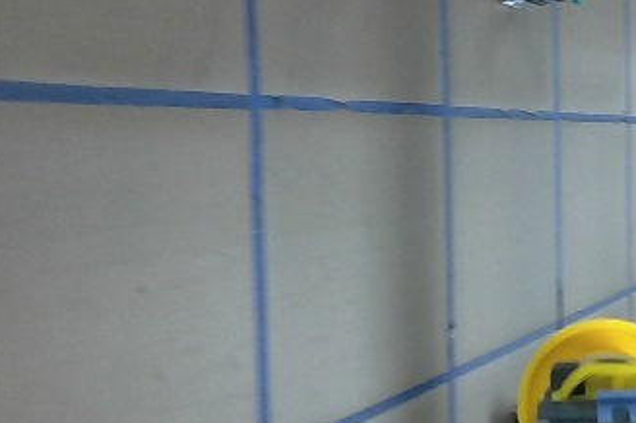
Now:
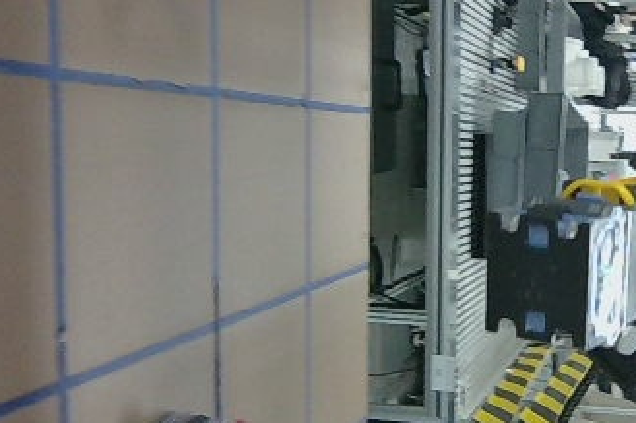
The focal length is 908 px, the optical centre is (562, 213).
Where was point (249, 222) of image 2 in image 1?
[583, 231]
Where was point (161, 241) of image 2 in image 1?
[519, 250]
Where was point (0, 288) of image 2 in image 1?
[412, 292]
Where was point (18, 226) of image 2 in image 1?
[423, 240]
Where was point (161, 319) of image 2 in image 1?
[519, 318]
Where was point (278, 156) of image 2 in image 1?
[604, 170]
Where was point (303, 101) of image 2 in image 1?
[624, 117]
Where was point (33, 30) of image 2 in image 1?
[431, 76]
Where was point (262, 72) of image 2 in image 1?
[592, 95]
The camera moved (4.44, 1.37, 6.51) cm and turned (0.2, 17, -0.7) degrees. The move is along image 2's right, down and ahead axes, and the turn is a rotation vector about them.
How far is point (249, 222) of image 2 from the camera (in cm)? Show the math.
In image 1: (583, 231)
Lens distortion: small
Without the rotation = (583, 231) rotated by (-0.2, -17, 0.7) degrees = (307, 234)
Parallax in x = 307 − 249 = 58 px
Pixels from centre = 307 − 562 = -255 px
Depth = (focal length × move right − pixels from centre × move ahead) ÷ parallax = (908 × 4.44 − (-255) × 6.51) ÷ 58 = (4031.52 − (-1660.05)) ÷ 58 = 5691.57 ÷ 58 = 98.1 cm
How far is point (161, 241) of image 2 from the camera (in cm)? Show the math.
In image 1: (519, 250)
Lens distortion: small
Without the rotation = (519, 250) rotated by (-0.2, -17, 0.7) degrees = (236, 253)
Parallax in x = 236 − 161 = 75 px
Pixels from centre = 236 − 562 = -326 px
Depth = (focal length × move right − pixels from centre × move ahead) ÷ parallax = (908 × 4.44 − (-326) × 6.51) ÷ 75 = (4031.52 − (-2122.26)) ÷ 75 = 6153.78 ÷ 75 = 82.1 cm
